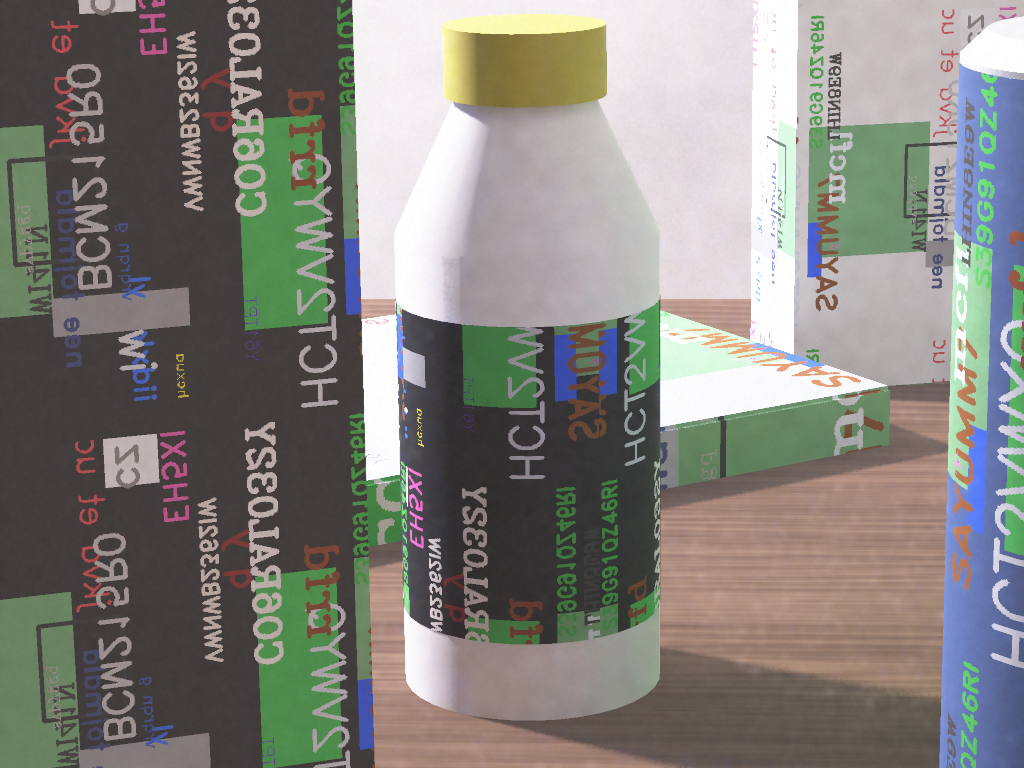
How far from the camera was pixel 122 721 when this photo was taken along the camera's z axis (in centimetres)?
34.8

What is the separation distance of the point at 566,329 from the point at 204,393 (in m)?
0.144

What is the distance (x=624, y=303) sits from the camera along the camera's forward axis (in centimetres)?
48.1

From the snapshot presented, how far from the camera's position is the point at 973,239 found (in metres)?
0.402

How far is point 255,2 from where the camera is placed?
33.1 cm

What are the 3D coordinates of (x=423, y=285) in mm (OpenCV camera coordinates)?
(-16, -18, 482)

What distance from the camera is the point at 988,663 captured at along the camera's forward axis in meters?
0.413

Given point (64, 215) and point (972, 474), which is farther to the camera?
point (972, 474)

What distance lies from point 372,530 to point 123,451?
258 mm

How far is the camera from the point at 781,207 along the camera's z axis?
28.14 inches

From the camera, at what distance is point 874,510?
2.021ft

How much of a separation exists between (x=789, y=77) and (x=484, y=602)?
0.837 feet

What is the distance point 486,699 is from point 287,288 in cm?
17.1

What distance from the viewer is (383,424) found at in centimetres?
63.7

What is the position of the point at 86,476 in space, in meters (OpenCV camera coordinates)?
(-0.054, 0.012, 0.338)

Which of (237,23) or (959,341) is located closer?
(237,23)

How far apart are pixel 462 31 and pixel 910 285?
0.269 metres

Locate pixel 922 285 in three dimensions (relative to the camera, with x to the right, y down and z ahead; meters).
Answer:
(0.110, -0.026, 0.717)

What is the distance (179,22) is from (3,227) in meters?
0.033

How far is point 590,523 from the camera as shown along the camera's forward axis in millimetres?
487

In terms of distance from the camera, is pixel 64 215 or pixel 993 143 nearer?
pixel 64 215
